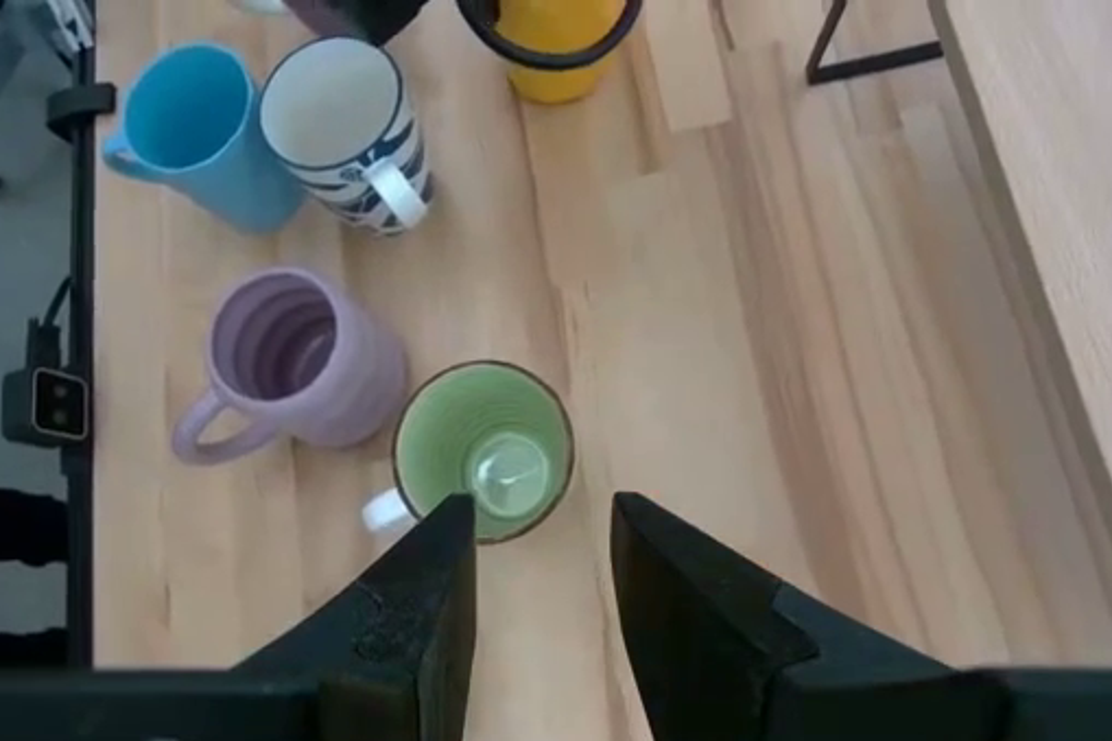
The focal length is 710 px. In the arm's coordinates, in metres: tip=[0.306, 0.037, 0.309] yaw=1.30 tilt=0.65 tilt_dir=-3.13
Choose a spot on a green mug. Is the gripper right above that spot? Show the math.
Green mug: pixel (483, 451)
Where the gripper would land: (614, 572)
Gap right in the picture ≈ -0.075 m
Gap up in the picture ≈ 0.072 m
Picture right, in the arm's axes = (cos(yaw), sin(yaw)) = (cos(1.30), sin(1.30)) = (0.267, 0.964)
Picture up, in the arm's axes = (-sin(yaw), cos(yaw)) = (-0.964, 0.267)
Move = gap right * picture right + gap up * picture up = -0.075 * (0.267, 0.964) + 0.072 * (-0.964, 0.267) = (-0.089, -0.053) m
Goal = tip + move = (0.306, 0.037) + (-0.089, -0.053) = (0.217, -0.016) m
Length of the move = sqrt((-0.089)^2 + (-0.053)^2) = 0.104 m
Lined up (within 0.02 m)? 0.104 >= 0.02, so no
